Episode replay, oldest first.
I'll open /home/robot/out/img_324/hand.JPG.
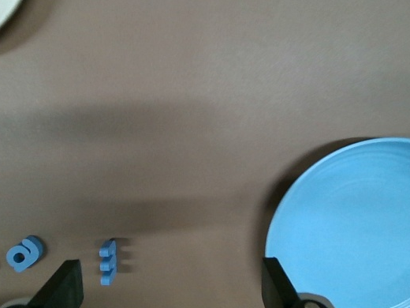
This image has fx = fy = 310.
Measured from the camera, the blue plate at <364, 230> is 28.7 centimetres away.
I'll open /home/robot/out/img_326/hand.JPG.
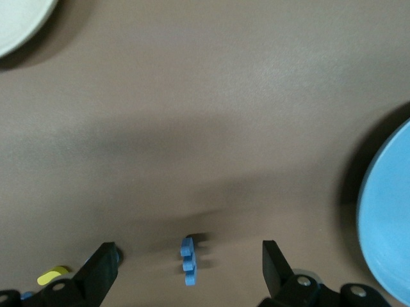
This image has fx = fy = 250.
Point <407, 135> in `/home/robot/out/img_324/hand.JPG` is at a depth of 27.7 centimetres.
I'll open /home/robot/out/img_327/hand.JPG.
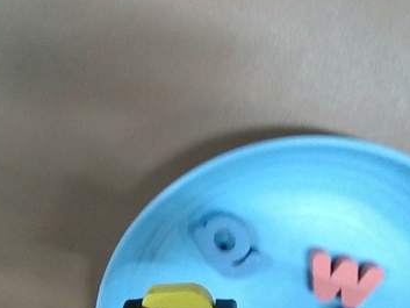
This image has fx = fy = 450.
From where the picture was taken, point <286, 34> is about 20.2 centimetres away.
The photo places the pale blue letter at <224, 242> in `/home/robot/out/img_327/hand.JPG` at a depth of 21.9 centimetres.
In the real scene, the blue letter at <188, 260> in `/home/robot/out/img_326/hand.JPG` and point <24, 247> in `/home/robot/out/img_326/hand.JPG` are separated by 15.4 centimetres, point to point.
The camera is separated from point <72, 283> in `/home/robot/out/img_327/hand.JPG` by 23.1 centimetres.
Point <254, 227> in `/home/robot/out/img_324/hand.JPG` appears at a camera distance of 28.7 centimetres.
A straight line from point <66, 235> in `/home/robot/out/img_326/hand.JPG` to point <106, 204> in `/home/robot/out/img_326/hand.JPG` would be 5.0 centimetres long.
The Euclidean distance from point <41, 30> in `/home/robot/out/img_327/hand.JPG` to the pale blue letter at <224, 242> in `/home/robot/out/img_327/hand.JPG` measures 13.0 centimetres.
